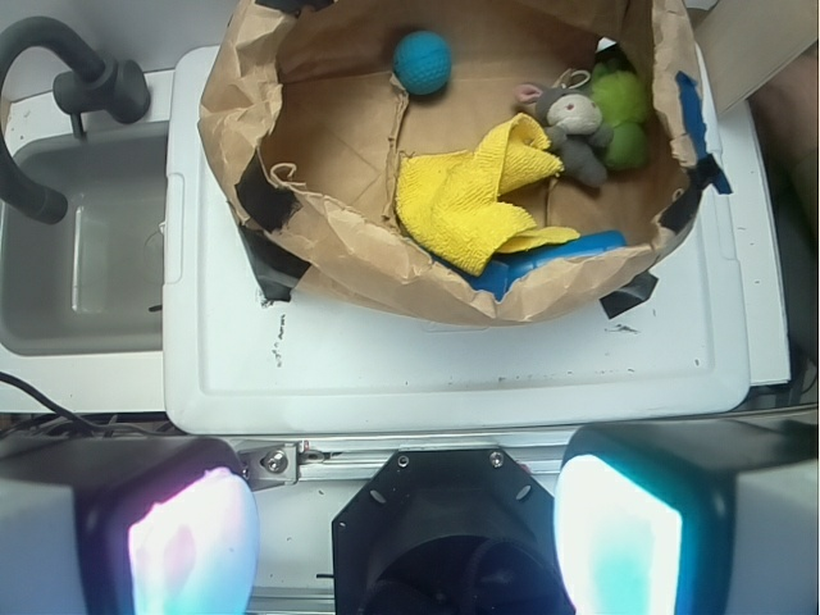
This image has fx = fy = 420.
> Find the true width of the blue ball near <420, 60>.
Around 3.9 centimetres across.
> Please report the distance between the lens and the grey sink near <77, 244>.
Approximately 38.0 centimetres.
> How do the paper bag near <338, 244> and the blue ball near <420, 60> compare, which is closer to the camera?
It looks like the paper bag is nearer.
